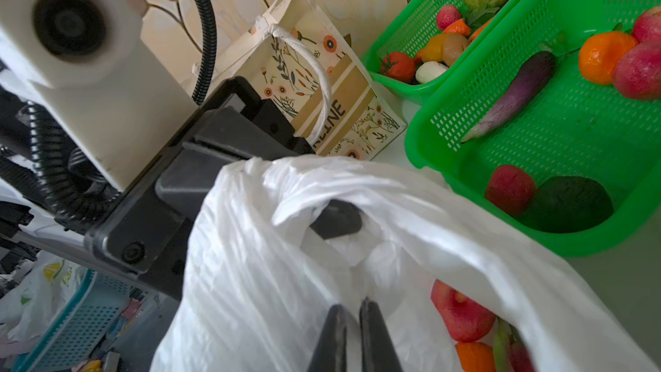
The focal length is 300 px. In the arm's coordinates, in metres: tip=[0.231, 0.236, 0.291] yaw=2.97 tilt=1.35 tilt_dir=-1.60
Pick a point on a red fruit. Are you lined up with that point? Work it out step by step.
Red fruit: at (469, 321)
Where the gripper would land if it went straight down: below the picture
Gap right in the picture ≈ -0.019 m
Gap up in the picture ≈ 0.083 m
Picture right, in the arm's axes = (cos(yaw), sin(yaw)) = (cos(2.97), sin(2.97)) = (-0.985, 0.171)
Picture up, in the arm's axes = (-sin(yaw), cos(yaw)) = (-0.171, -0.985)
Move = gap right * picture right + gap up * picture up = -0.019 * (-0.985, 0.171) + 0.083 * (-0.171, -0.985) = (0.005, -0.085) m
New position = tip + move = (0.231, 0.236) + (0.005, -0.085) = (0.236, 0.151) m
Distance to move = sqrt(0.005^2 + (-0.085)^2) = 0.085 m
Lined up (within 0.02 m)? 0.085 >= 0.02, so no
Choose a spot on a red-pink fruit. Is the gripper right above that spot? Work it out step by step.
Red-pink fruit: at (645, 70)
Where the gripper would land if it went straight down: below the picture
Gap right in the picture ≈ 0.238 m
Gap up in the picture ≈ 0.253 m
Picture right, in the arm's axes = (cos(yaw), sin(yaw)) = (cos(2.97), sin(2.97)) = (-0.985, 0.171)
Picture up, in the arm's axes = (-sin(yaw), cos(yaw)) = (-0.171, -0.985)
Move = gap right * picture right + gap up * picture up = 0.238 * (-0.985, 0.171) + 0.253 * (-0.171, -0.985) = (-0.278, -0.209) m
New position = tip + move = (0.231, 0.236) + (-0.278, -0.209) = (-0.047, 0.027) m
Distance to move = sqrt((-0.278)^2 + (-0.209)^2) = 0.348 m
Lined up (within 0.02 m)? 0.348 >= 0.02, so no
